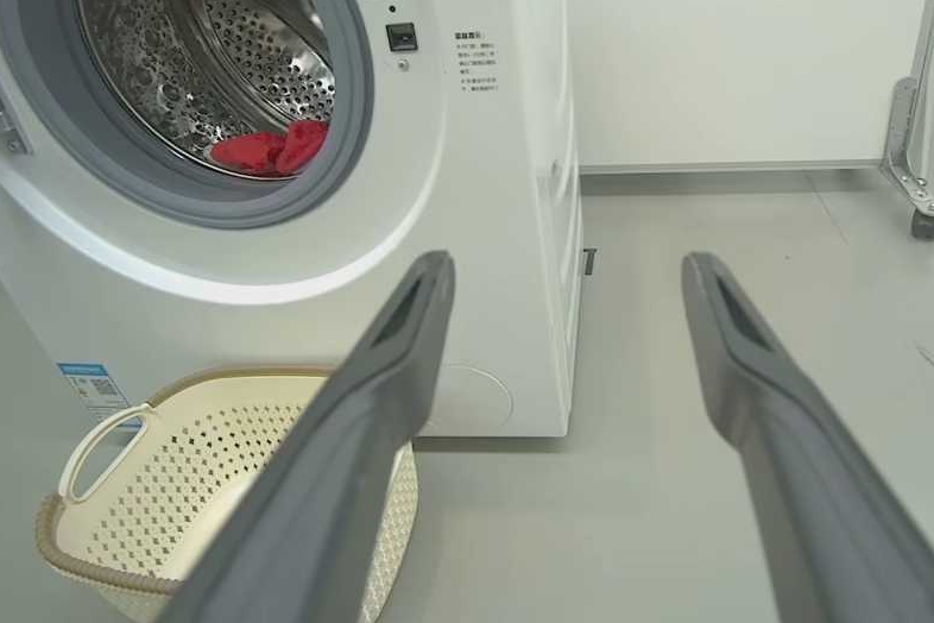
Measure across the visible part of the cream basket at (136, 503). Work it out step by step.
Physical size ≈ 21.6 cm
Opposite edges: (83, 580), (232, 368)
Apparent size = √((232 - 83)² + (580 - 368)²) = 259 px
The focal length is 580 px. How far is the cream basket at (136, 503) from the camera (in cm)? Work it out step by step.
Depth = focal length · physical size / apparent size = 580 · 21.6 / 259 = 48.4 cm
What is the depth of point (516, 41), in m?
0.410
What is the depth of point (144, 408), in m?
0.543
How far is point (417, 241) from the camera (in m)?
0.495
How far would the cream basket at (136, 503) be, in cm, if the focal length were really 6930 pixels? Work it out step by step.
Depth = focal length · physical size / apparent size = 6930 · 21.6 / 259 = 577.9 cm
